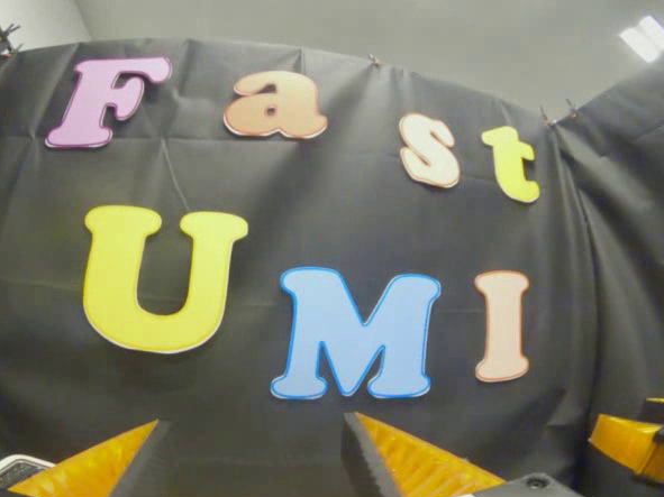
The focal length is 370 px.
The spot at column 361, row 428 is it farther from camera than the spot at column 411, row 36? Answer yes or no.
No
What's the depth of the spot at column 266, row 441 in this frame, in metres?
0.659 m
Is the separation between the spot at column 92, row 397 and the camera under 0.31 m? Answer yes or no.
No
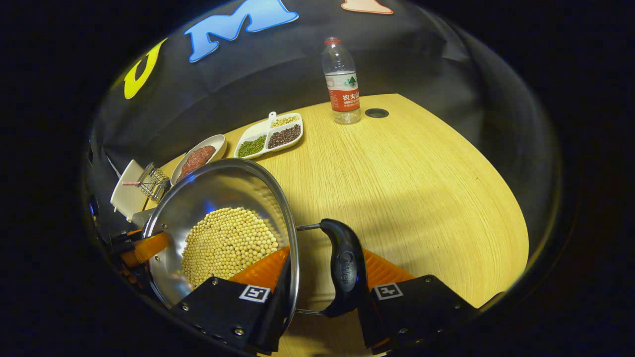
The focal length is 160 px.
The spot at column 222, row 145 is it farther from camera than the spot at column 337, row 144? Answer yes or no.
Yes
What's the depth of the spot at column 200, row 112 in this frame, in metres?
0.370 m
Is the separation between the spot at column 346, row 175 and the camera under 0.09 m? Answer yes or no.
No
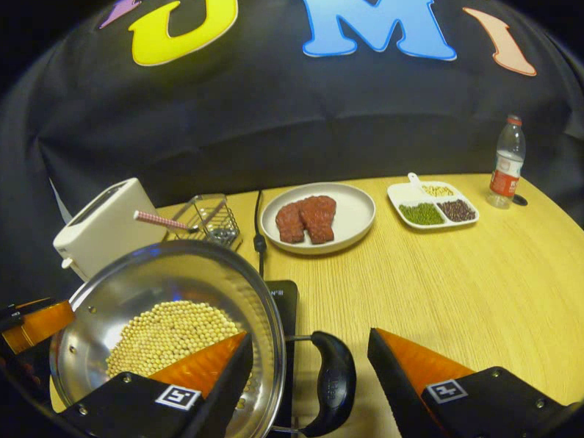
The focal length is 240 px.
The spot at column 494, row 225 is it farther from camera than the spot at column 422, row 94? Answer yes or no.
No
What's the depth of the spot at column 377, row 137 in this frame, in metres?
0.476 m
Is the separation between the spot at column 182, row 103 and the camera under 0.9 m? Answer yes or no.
Yes
